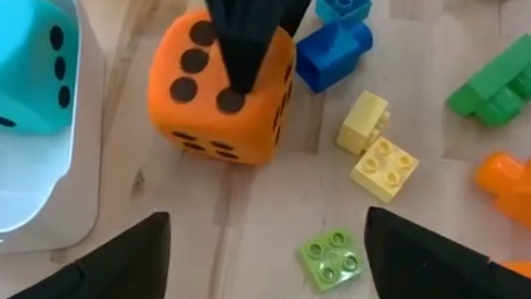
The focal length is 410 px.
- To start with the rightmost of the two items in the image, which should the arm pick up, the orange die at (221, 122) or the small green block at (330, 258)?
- the small green block
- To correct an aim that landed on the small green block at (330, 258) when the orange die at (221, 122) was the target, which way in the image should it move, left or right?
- left
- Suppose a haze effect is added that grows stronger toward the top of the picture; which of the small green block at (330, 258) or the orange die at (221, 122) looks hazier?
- the orange die
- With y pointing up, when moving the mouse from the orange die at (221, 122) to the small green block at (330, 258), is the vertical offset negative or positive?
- negative
